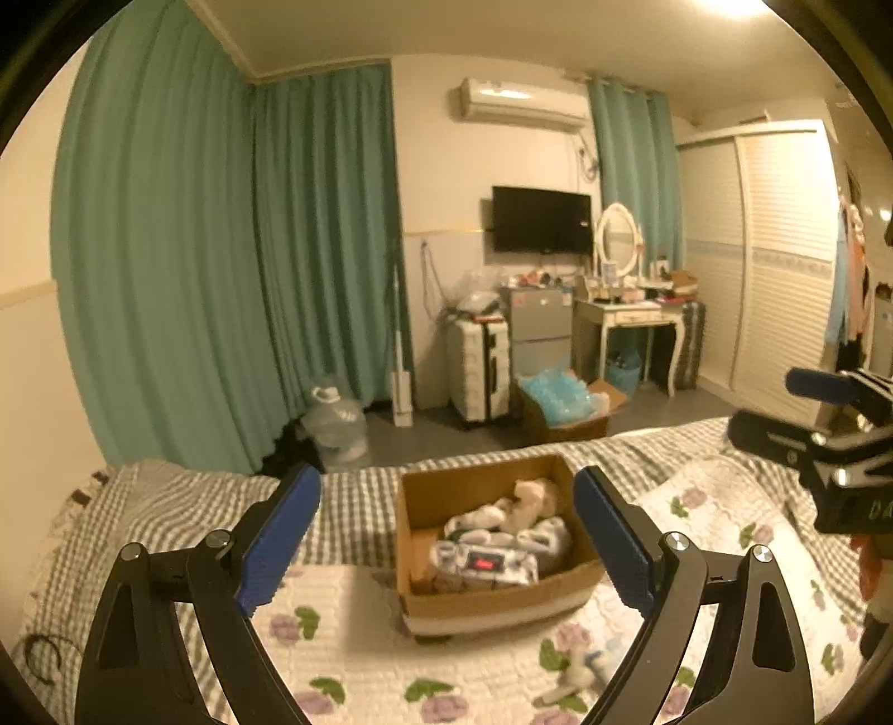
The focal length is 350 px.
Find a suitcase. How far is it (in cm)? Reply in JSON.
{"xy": [475, 346], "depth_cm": 179.2}
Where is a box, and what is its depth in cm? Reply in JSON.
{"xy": [429, 497], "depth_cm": 43.1}
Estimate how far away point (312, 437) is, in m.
1.56
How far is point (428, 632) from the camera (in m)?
0.28
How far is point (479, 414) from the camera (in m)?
1.96
